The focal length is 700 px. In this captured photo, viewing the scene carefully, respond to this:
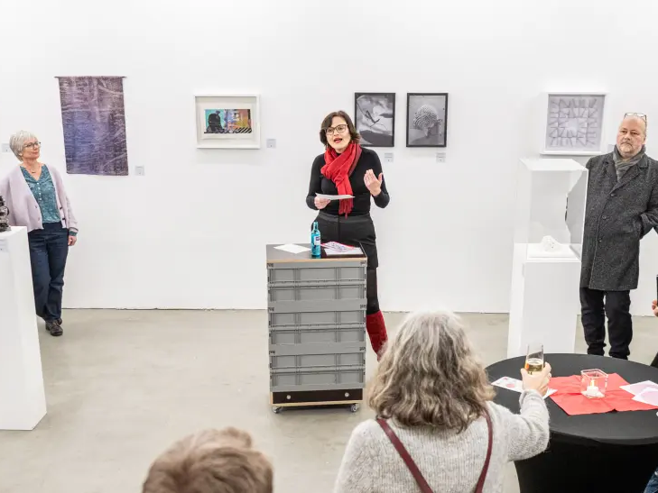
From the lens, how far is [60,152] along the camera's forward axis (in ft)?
21.7

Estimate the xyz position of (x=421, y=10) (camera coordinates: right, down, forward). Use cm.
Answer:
(81, -208, 614)

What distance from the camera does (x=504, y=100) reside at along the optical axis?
629cm

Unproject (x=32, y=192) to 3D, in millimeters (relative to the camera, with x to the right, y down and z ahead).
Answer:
(-2452, -447, 5783)

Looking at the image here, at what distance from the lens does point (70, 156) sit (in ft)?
21.7

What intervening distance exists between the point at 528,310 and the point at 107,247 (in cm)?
412

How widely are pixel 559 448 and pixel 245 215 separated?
4.32m

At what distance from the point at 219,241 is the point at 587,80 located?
369 centimetres

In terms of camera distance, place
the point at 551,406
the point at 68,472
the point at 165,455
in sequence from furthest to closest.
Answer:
the point at 68,472
the point at 551,406
the point at 165,455

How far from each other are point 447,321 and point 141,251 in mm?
5146

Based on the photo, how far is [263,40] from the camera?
6297 millimetres

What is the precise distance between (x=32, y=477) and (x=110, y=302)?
121 inches

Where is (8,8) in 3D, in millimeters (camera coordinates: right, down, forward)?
(-2913, -2167, 6369)

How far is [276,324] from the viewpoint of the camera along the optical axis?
446cm

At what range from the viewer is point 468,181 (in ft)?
21.2

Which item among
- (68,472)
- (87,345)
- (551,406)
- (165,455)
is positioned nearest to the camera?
(165,455)

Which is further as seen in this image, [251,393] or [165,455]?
[251,393]

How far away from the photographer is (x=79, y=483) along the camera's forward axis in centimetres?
393

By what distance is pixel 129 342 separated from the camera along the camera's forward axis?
238 inches

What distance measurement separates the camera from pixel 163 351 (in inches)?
231

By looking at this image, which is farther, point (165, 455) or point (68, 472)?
point (68, 472)

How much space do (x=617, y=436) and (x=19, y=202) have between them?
487 centimetres

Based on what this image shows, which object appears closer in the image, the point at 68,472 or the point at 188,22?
the point at 68,472
